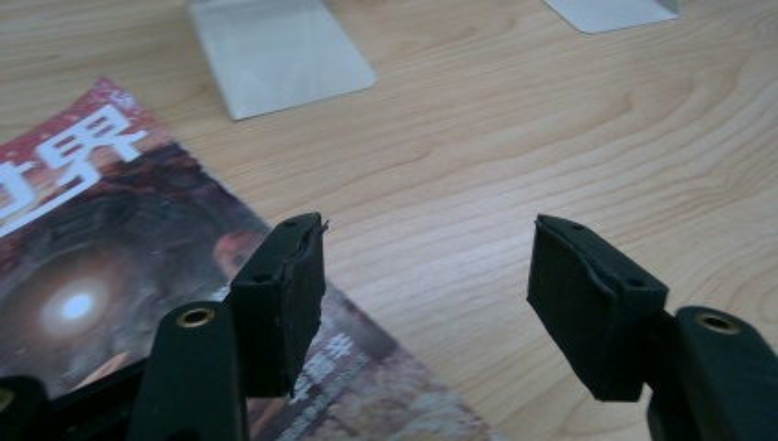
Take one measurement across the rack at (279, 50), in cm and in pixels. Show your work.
Actual size: about 8.5 cm
Edges: (209, 61), (341, 28)
Size in pixels = sqrt((341 - 209)^2 + (61 - 28)^2) = 136 px
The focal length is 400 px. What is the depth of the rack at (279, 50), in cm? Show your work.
Depth = focal length * actual size / size in pixels = 400 * 8.5 / 136 = 25.0 cm
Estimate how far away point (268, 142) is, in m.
0.197
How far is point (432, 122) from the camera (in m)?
0.212
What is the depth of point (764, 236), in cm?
17.7
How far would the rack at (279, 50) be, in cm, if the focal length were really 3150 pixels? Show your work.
Depth = focal length * actual size / size in pixels = 3150 * 8.5 / 136 = 196.9 cm
